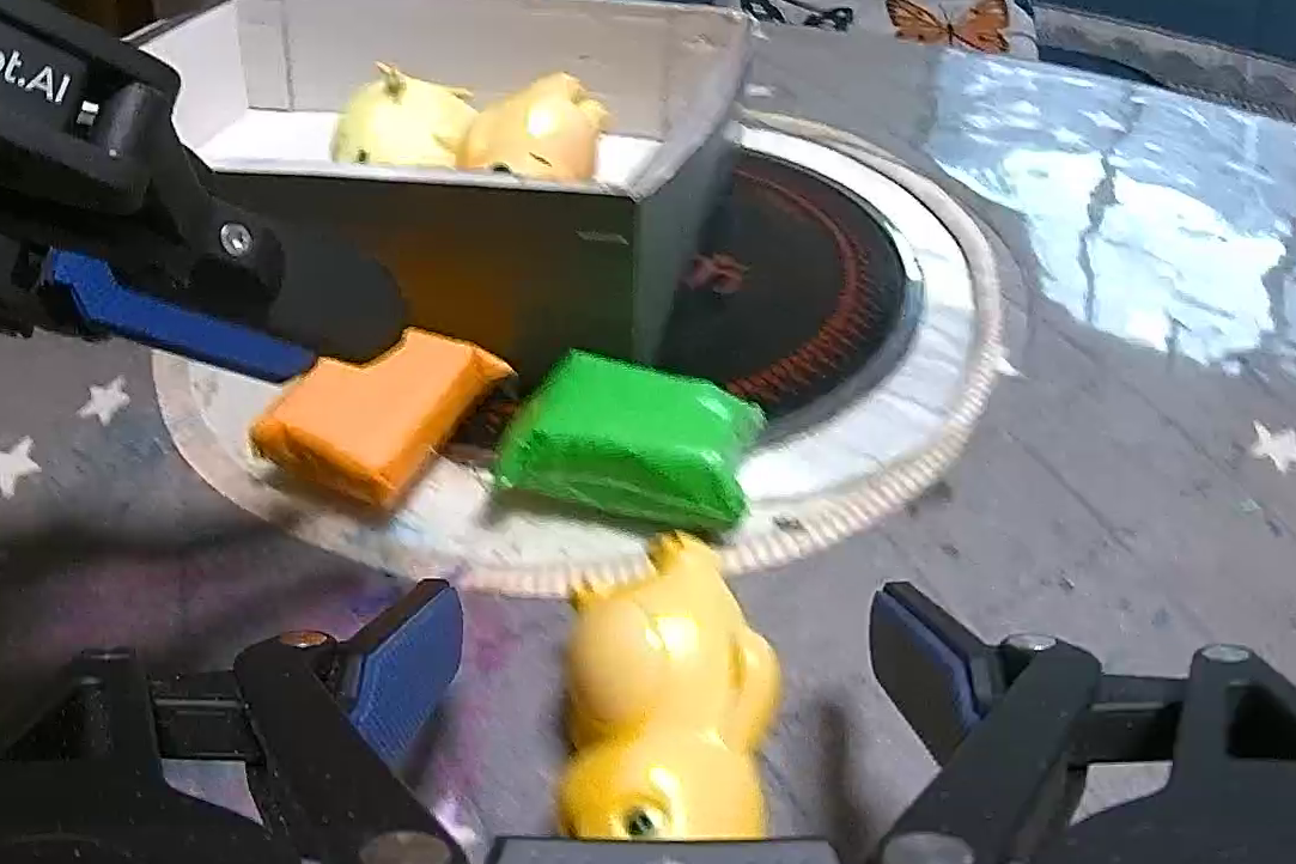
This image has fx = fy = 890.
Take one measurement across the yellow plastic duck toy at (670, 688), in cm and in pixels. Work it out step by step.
Actual size ≈ 3.4 cm
Opposite edges: (568, 681), (778, 696)
Size in the image = √((778 - 568)² + (696 - 681)²) = 211 px
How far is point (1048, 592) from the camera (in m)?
0.199
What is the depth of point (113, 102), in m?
0.085
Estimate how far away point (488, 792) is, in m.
0.163
